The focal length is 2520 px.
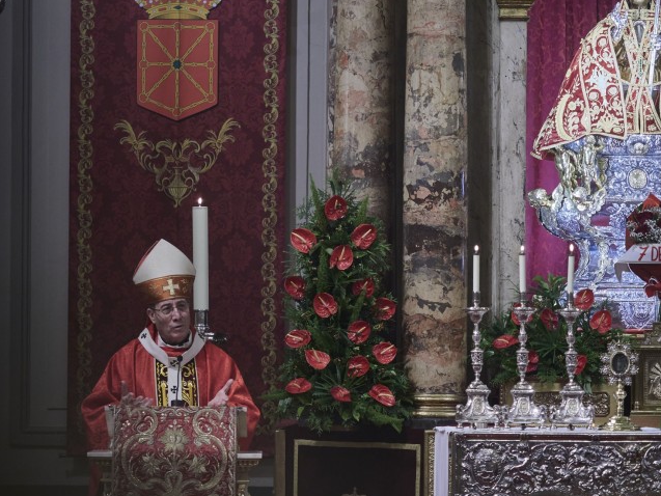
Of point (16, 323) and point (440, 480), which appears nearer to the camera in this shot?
point (440, 480)

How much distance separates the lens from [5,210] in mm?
16387

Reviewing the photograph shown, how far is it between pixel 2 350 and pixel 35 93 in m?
1.69

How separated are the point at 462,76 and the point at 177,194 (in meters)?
3.55

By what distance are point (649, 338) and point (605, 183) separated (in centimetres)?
228

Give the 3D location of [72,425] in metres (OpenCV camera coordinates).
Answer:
(-1.65, 1.14, 16.10)

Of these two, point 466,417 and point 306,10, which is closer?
point 466,417

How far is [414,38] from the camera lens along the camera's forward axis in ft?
44.1

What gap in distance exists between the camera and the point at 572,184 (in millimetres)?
14520

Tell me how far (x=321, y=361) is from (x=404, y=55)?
8.22ft

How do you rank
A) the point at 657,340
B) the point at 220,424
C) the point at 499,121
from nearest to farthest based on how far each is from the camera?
1. the point at 220,424
2. the point at 657,340
3. the point at 499,121

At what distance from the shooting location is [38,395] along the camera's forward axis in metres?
16.3

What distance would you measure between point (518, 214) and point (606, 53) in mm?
1056

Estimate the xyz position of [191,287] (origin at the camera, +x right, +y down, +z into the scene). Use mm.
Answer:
(-767, 220, 13899)

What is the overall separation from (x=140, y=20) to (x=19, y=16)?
0.79m

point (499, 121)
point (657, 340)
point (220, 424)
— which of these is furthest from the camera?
point (499, 121)

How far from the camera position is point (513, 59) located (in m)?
14.6

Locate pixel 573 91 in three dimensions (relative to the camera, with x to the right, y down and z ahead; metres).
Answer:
(1.40, -0.90, 14.51)

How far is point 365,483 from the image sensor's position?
1261 centimetres

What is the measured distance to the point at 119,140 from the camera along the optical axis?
1647cm

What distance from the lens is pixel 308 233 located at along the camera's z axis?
12649mm

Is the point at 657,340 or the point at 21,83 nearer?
the point at 657,340

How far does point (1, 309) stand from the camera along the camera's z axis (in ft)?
53.7
